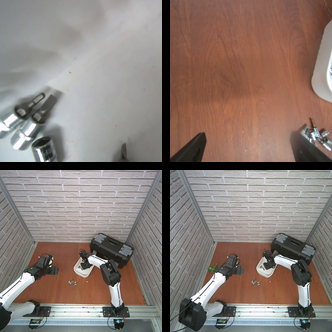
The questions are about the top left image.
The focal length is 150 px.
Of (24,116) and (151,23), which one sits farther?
(24,116)

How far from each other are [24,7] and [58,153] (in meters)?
0.080

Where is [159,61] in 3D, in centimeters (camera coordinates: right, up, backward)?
(4.5, 1.1, -8.0)

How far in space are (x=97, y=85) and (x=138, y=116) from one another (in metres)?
0.031

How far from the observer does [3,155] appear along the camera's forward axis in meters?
0.113

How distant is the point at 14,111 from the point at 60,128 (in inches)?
1.04

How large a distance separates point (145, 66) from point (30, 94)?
2.70 inches

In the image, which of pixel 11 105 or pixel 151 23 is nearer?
pixel 151 23

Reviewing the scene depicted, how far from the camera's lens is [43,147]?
9.7cm

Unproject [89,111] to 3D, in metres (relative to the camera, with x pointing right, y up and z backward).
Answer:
(0.005, -0.018, -0.096)

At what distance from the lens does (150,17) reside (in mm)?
77

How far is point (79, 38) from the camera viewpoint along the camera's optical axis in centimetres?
8.7

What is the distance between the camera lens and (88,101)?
95 millimetres

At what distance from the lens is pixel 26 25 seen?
0.090m

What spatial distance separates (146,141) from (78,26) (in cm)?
7.6

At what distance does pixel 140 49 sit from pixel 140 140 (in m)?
0.054

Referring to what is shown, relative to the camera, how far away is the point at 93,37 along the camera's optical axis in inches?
3.37

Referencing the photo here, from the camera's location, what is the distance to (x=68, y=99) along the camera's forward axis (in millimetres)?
97

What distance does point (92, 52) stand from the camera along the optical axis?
88 mm

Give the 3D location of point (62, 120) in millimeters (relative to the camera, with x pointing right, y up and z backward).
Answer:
(-10, -23, -101)
